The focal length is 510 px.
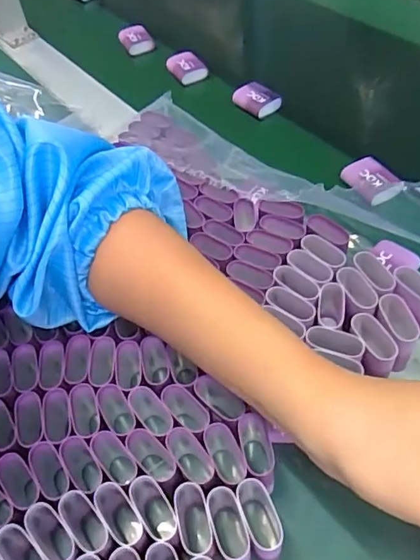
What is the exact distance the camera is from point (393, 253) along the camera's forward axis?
0.378m

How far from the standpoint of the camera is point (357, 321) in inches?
12.42

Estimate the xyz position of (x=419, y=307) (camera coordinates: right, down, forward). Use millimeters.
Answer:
(130, 18, 318)

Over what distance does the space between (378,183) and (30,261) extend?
0.301 meters

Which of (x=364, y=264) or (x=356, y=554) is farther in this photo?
(x=364, y=264)

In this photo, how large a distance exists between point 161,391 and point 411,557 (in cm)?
15.9

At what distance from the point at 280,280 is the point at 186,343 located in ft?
0.347

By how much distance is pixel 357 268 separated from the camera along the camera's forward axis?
0.335 m

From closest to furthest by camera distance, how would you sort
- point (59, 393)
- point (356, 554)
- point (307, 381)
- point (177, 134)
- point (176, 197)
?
point (307, 381) < point (356, 554) < point (59, 393) < point (176, 197) < point (177, 134)

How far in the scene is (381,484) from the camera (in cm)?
19.0

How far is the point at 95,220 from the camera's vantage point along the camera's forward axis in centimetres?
28.9

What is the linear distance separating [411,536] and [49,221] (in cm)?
25.7

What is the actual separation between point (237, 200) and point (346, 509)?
0.730 feet

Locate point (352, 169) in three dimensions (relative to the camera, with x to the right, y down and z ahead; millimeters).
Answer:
(125, -96, 451)

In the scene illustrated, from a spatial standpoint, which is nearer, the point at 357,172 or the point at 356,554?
the point at 356,554

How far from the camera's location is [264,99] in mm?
527

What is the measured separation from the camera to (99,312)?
32.2 cm

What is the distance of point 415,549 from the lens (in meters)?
0.264

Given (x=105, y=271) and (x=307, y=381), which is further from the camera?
(x=105, y=271)

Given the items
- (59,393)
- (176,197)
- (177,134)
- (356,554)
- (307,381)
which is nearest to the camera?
(307,381)

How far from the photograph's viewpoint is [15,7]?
0.661 meters

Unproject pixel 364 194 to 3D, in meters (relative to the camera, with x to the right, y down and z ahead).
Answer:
(0.132, -0.073, 0.440)

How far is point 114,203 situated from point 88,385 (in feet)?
0.361
